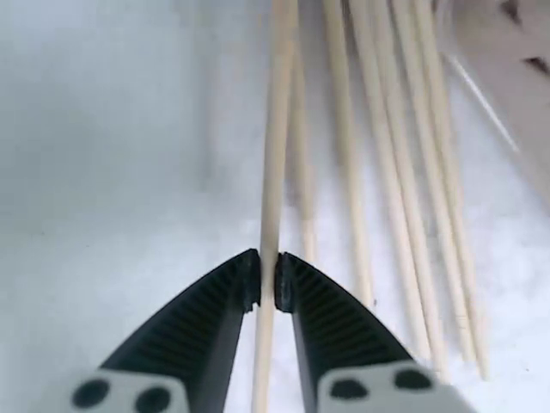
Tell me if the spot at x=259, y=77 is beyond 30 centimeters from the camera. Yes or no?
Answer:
no
